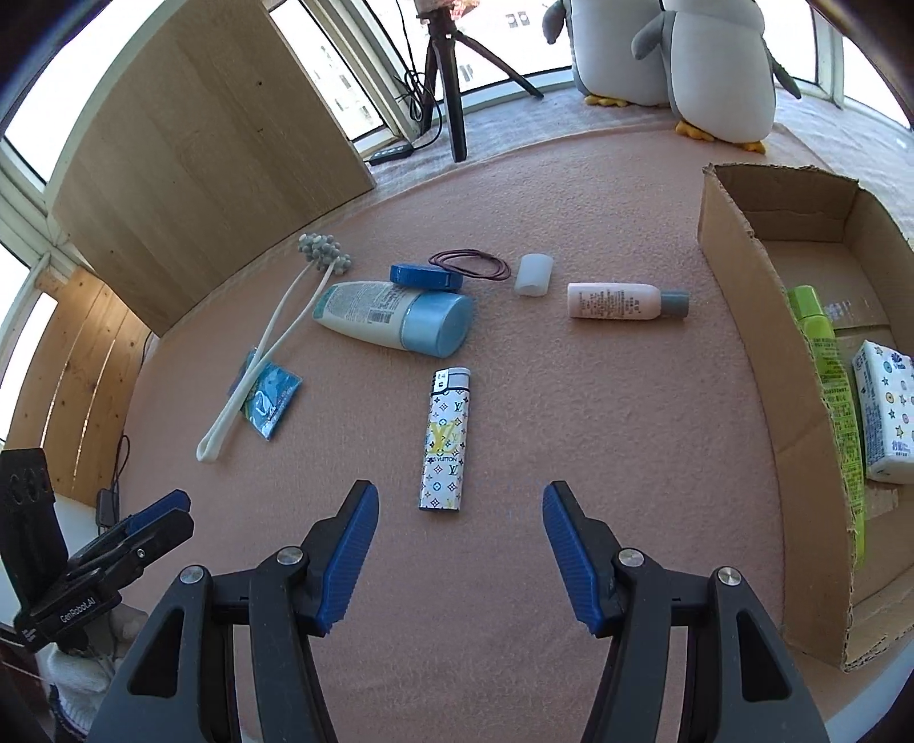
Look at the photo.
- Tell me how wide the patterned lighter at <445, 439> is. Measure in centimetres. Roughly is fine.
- 2 centimetres.
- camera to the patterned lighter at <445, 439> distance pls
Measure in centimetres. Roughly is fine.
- 19 centimetres.
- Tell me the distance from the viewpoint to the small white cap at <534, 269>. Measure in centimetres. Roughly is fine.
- 21 centimetres.
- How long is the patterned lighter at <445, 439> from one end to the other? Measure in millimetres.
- 81 millimetres.
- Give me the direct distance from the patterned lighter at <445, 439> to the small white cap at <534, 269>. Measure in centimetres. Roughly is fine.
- 12 centimetres.
